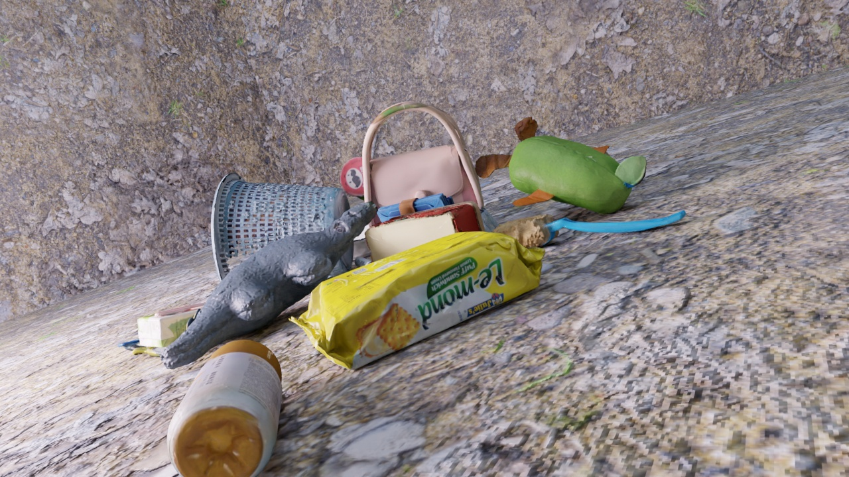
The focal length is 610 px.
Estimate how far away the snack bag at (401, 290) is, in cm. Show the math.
Opposite edges: (315, 349), (543, 248)
Actual size ~ 26.4 cm
Size in pixels = sqrt((543 - 315)**2 + (349 - 248)**2) = 249 px
Distance from the camera = focal length * actual size / size in pixels = 610 * 26.4 / 249 = 64.7 cm
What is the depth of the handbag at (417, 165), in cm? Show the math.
Opposite edges: (362, 176), (478, 176)
Actual size ~ 18.5 cm
Size in pixels = 478 - 362 = 116 px
Distance from the camera = focal length * actual size / size in pixels = 610 * 18.5 / 116 = 97.3 cm
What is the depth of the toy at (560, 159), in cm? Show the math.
Opposite edges: (481, 156), (623, 205)
Actual size ~ 23.1 cm
Size in pixels = sqrt((623 - 481)**2 + (205 - 156)**2) = 150 px
Distance from the camera = focal length * actual size / size in pixels = 610 * 23.1 / 150 = 93.9 cm
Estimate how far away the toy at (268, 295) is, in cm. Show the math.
Opposite edges: (162, 362), (376, 206)
Actual size ~ 36.4 cm
Size in pixels = sqrt((376 - 162)**2 + (362 - 206)**2) = 265 px
Distance from the camera = focal length * actual size / size in pixels = 610 * 36.4 / 265 = 83.8 cm
